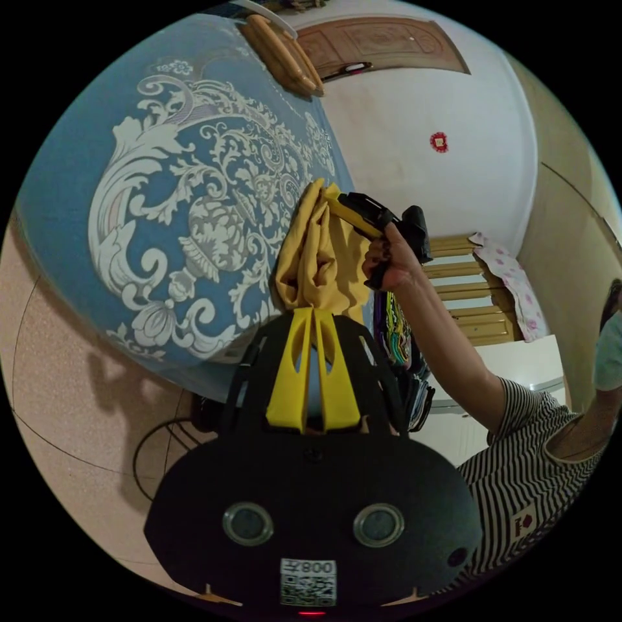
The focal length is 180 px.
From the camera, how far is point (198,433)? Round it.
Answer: 22 inches
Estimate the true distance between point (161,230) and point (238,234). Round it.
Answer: 4 inches
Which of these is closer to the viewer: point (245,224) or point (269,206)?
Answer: point (245,224)
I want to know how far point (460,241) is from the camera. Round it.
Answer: 97 inches
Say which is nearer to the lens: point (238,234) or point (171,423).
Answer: point (238,234)
